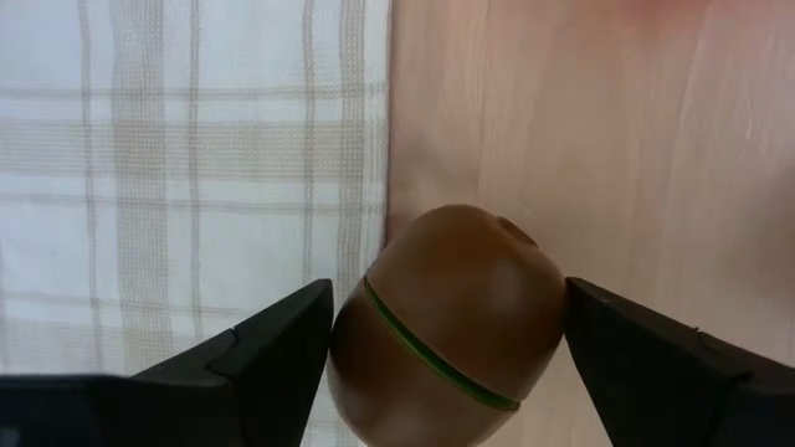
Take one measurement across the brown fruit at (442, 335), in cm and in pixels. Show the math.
True span ≈ 4.4 cm
Edge pixels: (364, 280), (525, 394)
Span in pixels = √((525 - 364)² + (394 - 280)²) = 197 px
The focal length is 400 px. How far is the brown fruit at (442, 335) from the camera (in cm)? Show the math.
Depth = focal length · true span / span in pixels = 400 · 4.4 / 197 = 8.9 cm
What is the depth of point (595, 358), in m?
0.081
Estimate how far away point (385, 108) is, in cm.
11.4
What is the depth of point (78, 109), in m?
0.125
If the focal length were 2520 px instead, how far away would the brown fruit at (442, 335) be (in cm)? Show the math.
Depth = focal length · true span / span in pixels = 2520 · 4.4 / 197 = 56.3 cm
